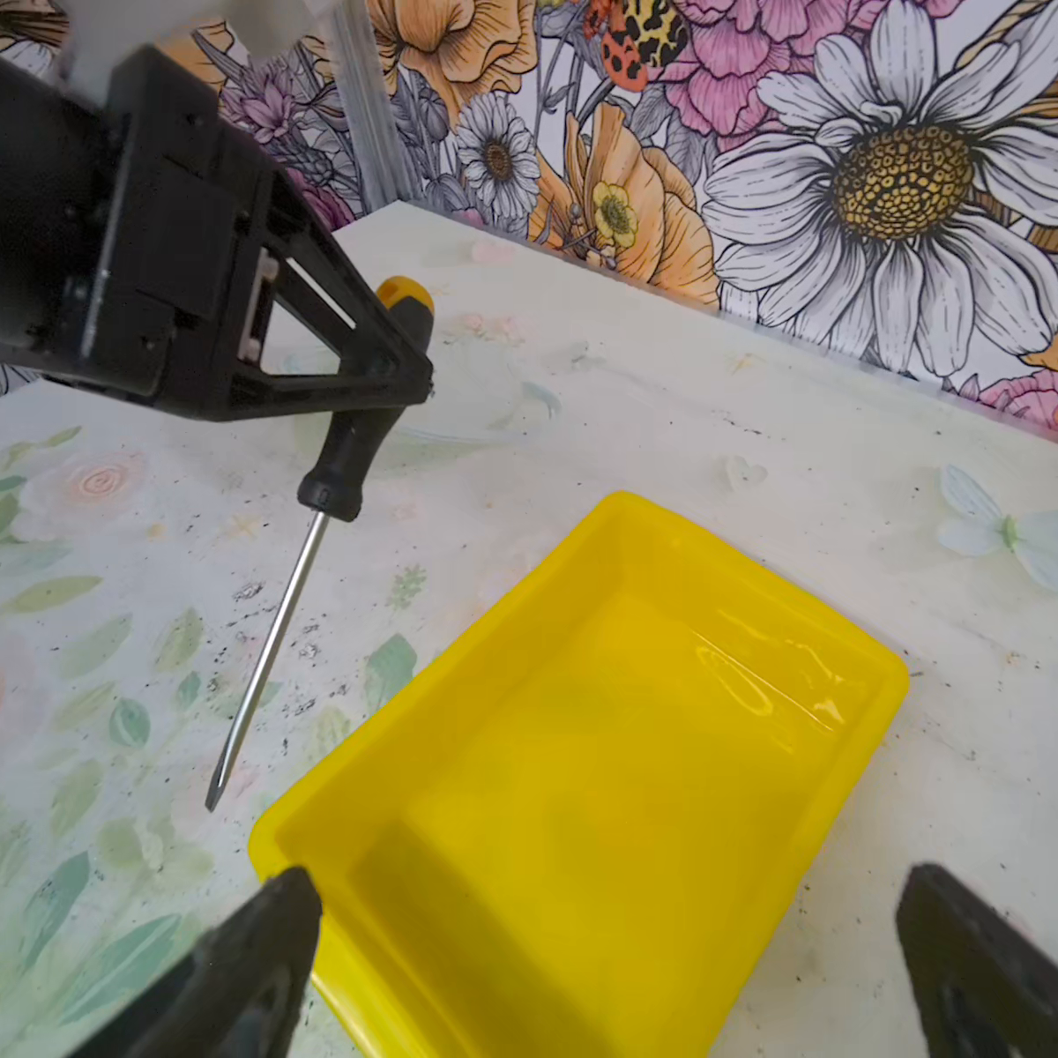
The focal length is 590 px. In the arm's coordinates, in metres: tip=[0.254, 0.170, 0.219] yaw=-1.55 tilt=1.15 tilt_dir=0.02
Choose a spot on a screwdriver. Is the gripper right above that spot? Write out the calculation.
Screwdriver: pixel (340, 464)
Spot straight below the gripper: (614, 1002)
Gap right in the picture ≈ -0.093 m
Gap up in the picture ≈ 0.136 m
Picture right, in the arm's axes = (cos(yaw), sin(yaw)) = (cos(-1.55), sin(-1.55)) = (0.021, -1.000)
Picture up, in the arm's axes = (-sin(yaw), cos(yaw)) = (1.000, 0.021)
Move = gap right × picture right + gap up × picture up = -0.093 × (0.021, -1.000) + 0.136 × (1.000, 0.021) = (0.134, 0.096) m
Target = tip + move = (0.254, 0.170) + (0.134, 0.096) = (0.388, 0.266) m
Distance to move = √(0.134² + 0.096²) = 0.165 m
Lined up (within 0.02 m)? 0.165 ≥ 0.02, so no
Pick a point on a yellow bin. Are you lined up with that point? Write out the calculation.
Yellow bin: pixel (605, 778)
Spot straight below the gripper: (614, 1002)
Gap right in the picture ≈ -0.004 m
Gap up in the picture ≈ 0.092 m
Picture right, in the arm's axes = (cos(yaw), sin(yaw)) = (cos(-1.55), sin(-1.55)) = (0.021, -1.000)
Picture up, in the arm's axes = (-sin(yaw), cos(yaw)) = (1.000, 0.021)
Move = gap right × picture right + gap up × picture up = -0.004 × (0.021, -1.000) + 0.092 × (1.000, 0.021) = (0.092, 0.006) m
Target = tip + move = (0.254, 0.170) + (0.092, 0.006) = (0.346, 0.176) m
Distance to move = √(0.092² + 0.006²) = 0.092 m
Lined up (within 0.02 m)? 0.092 ≥ 0.02, so no
